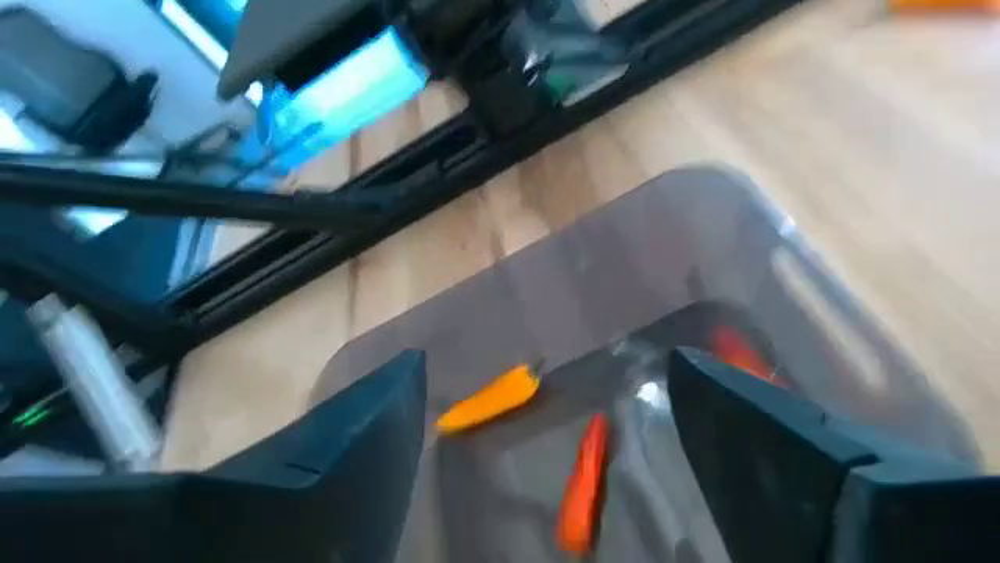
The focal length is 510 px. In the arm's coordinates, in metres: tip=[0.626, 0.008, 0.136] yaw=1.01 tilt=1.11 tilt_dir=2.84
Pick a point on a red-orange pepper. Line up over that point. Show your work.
Red-orange pepper: at (578, 510)
Spot straight below the gripper: (690, 518)
Error right in the image ≈ -0.043 m
Error up in the image ≈ 0.007 m
Image right, in the arm's axes = (cos(yaw), sin(yaw)) = (cos(1.01), sin(1.01)) = (0.532, 0.847)
Image up, in the arm's axes = (-sin(yaw), cos(yaw)) = (-0.847, 0.532)
Move = error right * image right + error up * image up = -0.043 * (0.532, 0.847) + 0.007 * (-0.847, 0.532) = (-0.029, -0.033) m
Goal = tip + move = (0.626, 0.008) + (-0.029, -0.033) = (0.597, -0.025) m
Length of the move = sqrt((-0.029)^2 + (-0.033)^2) = 0.044 m
Lined up before moving (within 0.02 m)? 0.044 >= 0.02, so no
